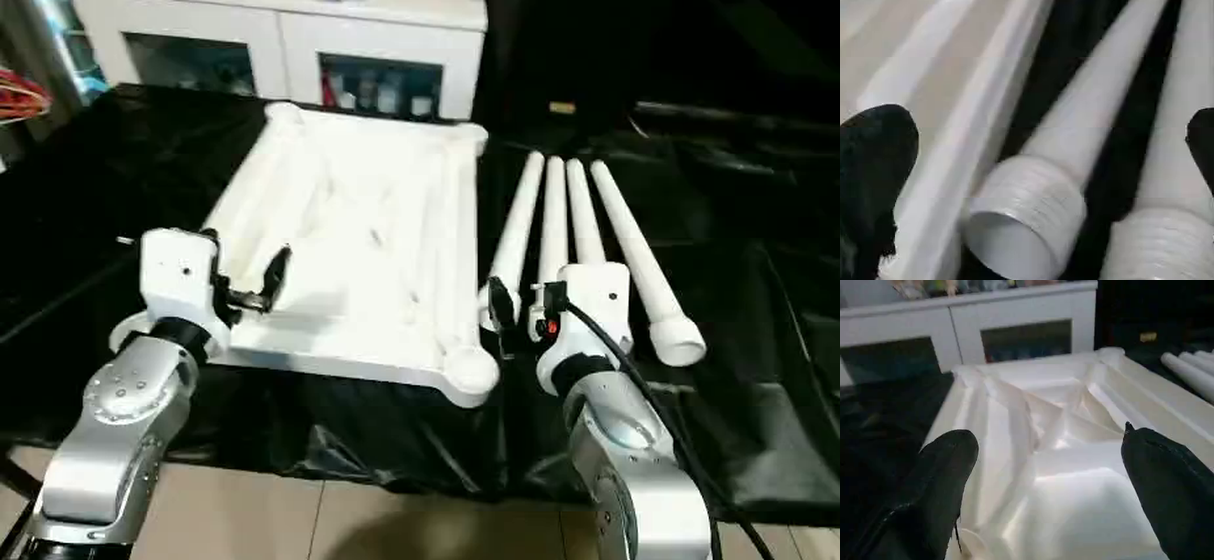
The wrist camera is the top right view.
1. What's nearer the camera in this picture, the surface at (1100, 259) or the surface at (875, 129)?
the surface at (875, 129)
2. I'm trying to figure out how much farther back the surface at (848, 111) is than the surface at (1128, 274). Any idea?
9.8 centimetres
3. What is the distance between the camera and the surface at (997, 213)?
18.9 centimetres
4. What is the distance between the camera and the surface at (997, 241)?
19.8 centimetres
